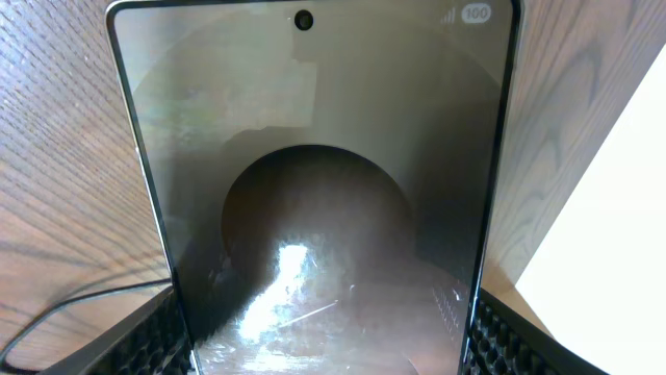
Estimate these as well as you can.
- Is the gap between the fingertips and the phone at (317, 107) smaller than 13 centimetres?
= Yep.
